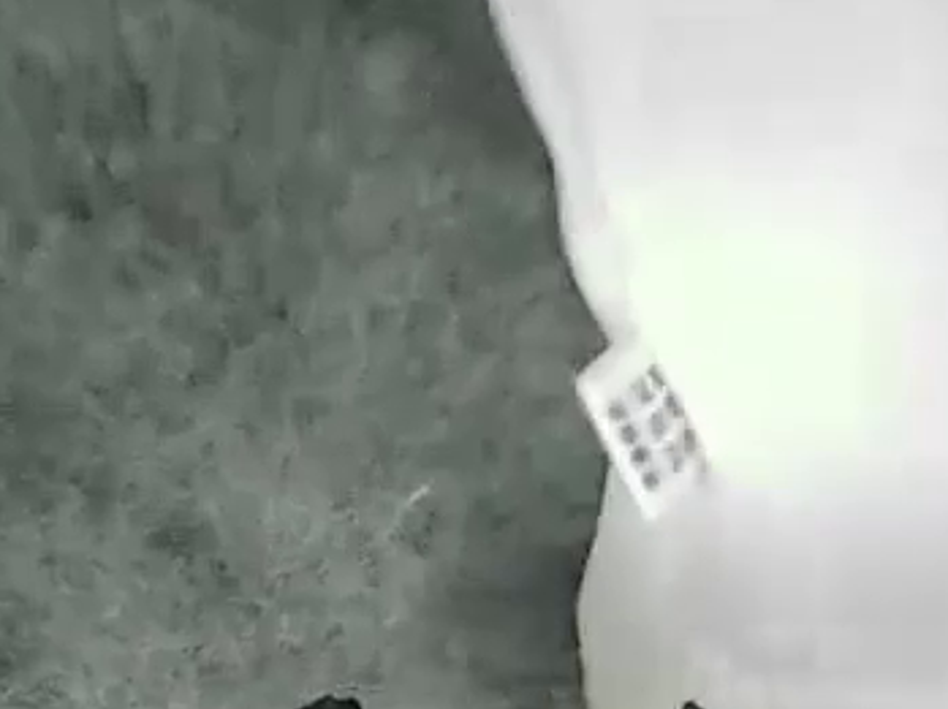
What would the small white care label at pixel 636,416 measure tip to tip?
1.8 cm.
